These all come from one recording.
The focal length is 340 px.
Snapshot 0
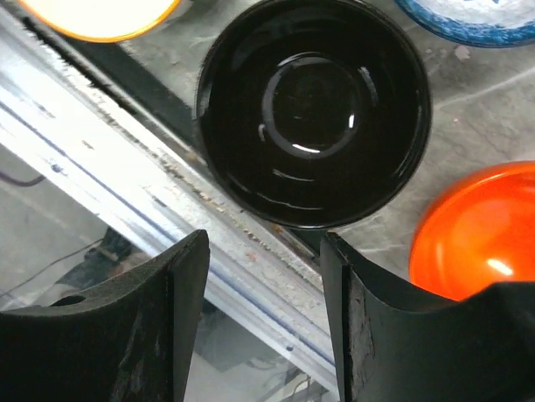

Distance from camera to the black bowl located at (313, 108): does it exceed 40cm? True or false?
false

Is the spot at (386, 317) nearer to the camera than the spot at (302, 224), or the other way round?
the spot at (386, 317)

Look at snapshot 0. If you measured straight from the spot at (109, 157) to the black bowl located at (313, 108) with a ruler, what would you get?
15.6cm

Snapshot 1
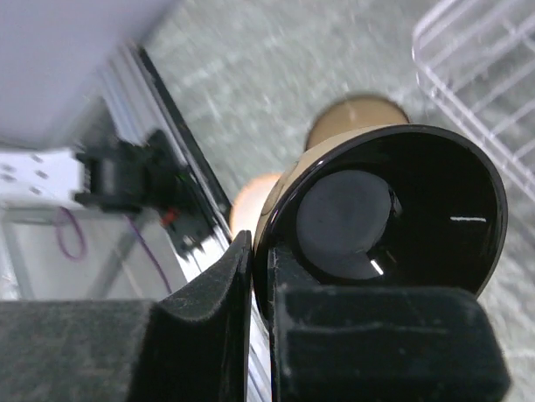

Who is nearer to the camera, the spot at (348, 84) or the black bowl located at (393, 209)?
the black bowl located at (393, 209)

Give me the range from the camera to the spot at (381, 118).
33.9cm

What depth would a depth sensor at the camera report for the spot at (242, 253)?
11.4cm

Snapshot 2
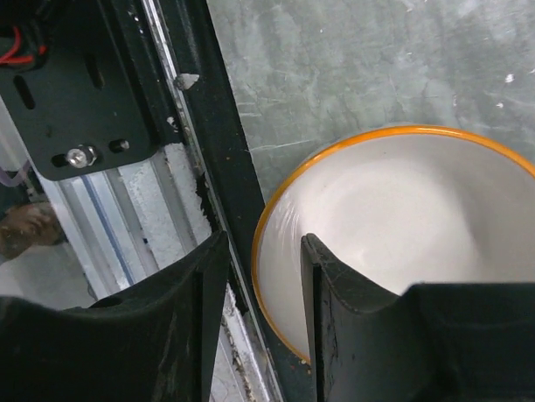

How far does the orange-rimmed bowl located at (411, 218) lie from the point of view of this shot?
16.3cm

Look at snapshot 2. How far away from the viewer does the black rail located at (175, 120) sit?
17.0cm

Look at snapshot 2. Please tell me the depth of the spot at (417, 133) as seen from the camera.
13.2cm

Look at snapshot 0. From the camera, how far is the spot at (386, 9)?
18.6cm

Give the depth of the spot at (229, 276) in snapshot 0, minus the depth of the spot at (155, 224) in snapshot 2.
9.0cm

